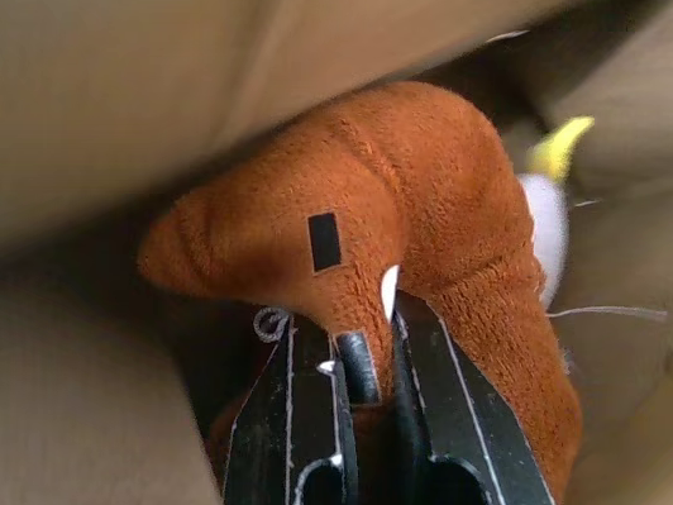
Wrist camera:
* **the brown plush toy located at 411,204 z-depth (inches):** 3.7
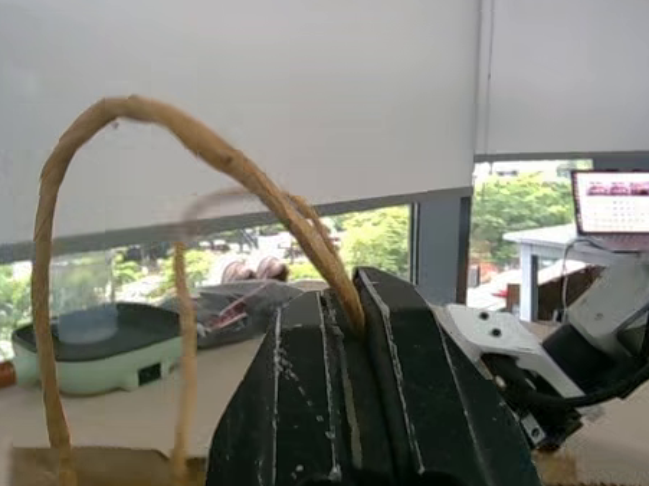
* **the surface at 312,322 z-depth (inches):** 3.0
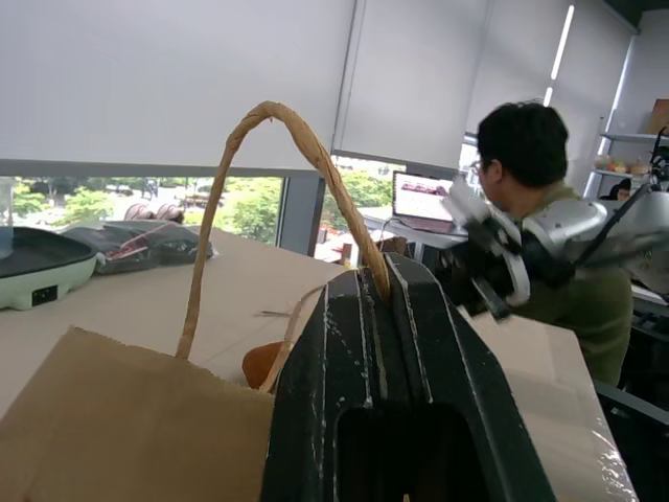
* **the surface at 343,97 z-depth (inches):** 56.8
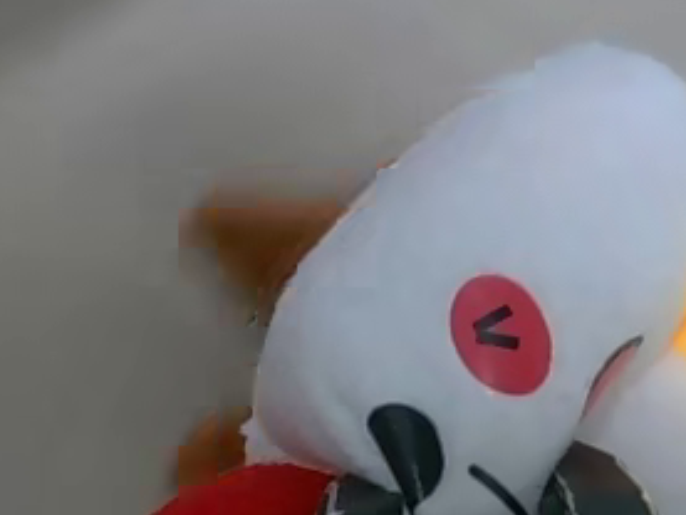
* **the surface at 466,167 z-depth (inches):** 3.8
